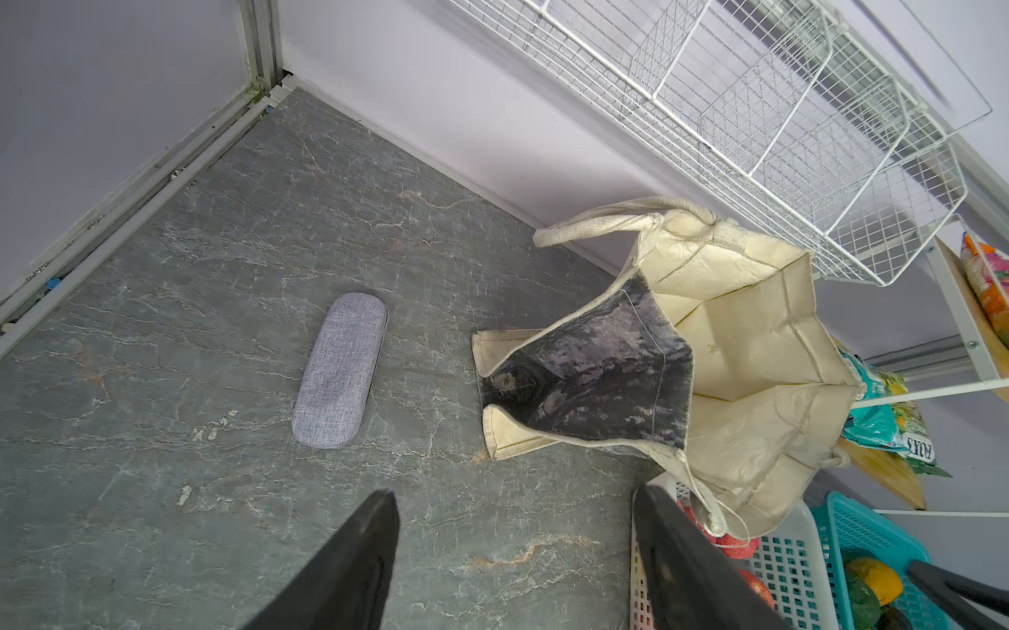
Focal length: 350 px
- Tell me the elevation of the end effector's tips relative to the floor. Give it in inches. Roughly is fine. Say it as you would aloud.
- thirteen inches
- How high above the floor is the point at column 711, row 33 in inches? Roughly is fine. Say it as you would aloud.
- thirteen inches
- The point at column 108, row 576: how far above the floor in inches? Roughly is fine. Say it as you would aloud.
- zero inches
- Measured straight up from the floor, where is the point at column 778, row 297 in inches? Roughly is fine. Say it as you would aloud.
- nine inches
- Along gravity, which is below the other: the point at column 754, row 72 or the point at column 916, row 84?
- the point at column 754, row 72
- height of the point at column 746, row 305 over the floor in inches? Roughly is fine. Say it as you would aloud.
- eight inches
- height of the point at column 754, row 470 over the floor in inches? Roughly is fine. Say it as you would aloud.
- seven inches
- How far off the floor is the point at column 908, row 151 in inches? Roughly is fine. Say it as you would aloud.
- fourteen inches
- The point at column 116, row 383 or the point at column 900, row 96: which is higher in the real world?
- the point at column 900, row 96
